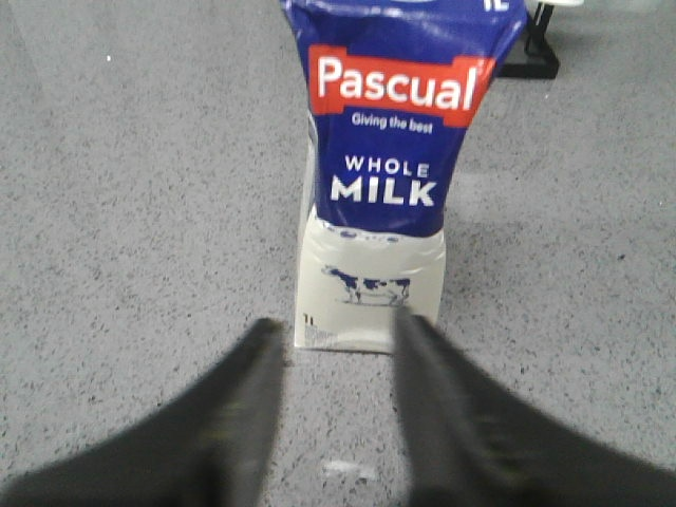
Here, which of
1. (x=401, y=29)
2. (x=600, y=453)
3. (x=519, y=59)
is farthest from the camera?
(x=519, y=59)

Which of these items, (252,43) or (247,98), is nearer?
(247,98)

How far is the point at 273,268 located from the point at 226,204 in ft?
0.227

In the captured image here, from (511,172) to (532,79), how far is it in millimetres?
155

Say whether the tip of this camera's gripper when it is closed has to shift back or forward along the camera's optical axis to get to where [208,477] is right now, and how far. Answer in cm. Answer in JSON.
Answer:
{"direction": "back", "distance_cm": 3.3}

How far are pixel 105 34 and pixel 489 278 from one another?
0.455 meters

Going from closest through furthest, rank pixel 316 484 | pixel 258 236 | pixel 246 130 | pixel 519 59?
pixel 316 484, pixel 258 236, pixel 246 130, pixel 519 59

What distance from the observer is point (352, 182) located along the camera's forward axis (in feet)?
0.593

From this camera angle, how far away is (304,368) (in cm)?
27.6

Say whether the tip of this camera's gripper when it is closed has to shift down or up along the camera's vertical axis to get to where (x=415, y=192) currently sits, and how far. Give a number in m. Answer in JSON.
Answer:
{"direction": "up", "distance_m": 0.047}

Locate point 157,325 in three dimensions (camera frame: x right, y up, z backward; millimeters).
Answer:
(-101, -52, -293)

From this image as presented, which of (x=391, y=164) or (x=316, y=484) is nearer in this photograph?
(x=391, y=164)

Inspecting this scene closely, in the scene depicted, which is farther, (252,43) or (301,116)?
(252,43)

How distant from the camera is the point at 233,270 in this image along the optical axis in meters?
0.323

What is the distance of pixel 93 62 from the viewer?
494 millimetres

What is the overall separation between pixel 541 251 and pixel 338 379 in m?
0.166

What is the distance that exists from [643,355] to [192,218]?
0.287 meters

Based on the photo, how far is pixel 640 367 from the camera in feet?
0.946

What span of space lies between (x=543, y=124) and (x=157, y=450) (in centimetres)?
45.6

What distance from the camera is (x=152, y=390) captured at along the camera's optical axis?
0.266 metres

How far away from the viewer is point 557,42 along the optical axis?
56.9 centimetres

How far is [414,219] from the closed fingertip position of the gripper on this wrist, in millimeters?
87

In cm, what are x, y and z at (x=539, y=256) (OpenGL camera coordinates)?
(13.2, -1.6, -34.4)

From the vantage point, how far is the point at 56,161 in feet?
1.284

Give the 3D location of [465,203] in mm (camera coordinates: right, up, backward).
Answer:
(92, 21, -378)

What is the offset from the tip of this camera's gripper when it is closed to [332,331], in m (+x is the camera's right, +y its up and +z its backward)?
(-0.003, -0.016, -0.144)

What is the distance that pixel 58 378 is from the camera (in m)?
0.269
